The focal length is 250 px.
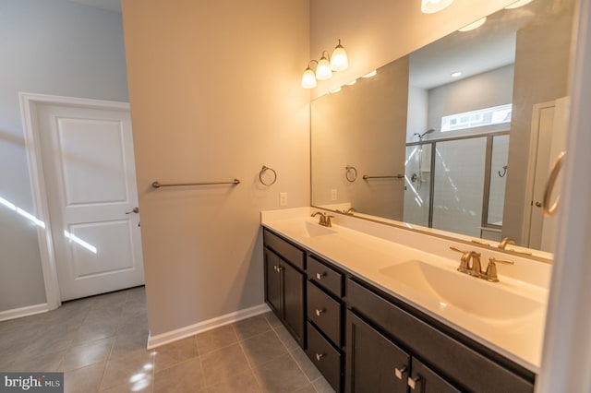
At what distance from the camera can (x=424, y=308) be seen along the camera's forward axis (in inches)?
35.2

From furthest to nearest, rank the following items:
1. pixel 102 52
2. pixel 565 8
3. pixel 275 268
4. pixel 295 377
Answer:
pixel 102 52
pixel 275 268
pixel 295 377
pixel 565 8

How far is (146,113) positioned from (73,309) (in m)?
2.12

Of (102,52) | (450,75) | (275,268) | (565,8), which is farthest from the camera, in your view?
(102,52)

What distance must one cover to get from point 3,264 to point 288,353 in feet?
8.66

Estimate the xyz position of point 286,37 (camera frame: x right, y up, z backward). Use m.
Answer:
(-0.08, 1.40, -2.22)

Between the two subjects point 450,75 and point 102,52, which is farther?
point 102,52

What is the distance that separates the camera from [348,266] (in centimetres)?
128

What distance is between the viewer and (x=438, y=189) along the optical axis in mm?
1450

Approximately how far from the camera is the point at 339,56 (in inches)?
72.4

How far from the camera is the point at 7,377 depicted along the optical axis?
1.63 m

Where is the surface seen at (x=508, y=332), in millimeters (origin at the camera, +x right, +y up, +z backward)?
(637, -408, -758)

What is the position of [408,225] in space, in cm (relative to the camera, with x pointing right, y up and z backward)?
(71, -18, -158)

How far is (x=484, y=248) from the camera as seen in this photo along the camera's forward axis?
1.21 meters

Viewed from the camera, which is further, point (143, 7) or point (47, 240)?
point (47, 240)

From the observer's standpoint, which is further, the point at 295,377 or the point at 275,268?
the point at 275,268

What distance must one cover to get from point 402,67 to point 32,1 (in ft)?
10.3

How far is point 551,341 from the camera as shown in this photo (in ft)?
1.27

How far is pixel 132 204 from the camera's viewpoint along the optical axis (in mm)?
2768

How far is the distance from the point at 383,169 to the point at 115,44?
112 inches

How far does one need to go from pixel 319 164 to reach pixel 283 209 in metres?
0.54

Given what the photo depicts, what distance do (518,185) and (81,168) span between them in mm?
3436

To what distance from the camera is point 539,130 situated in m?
1.04
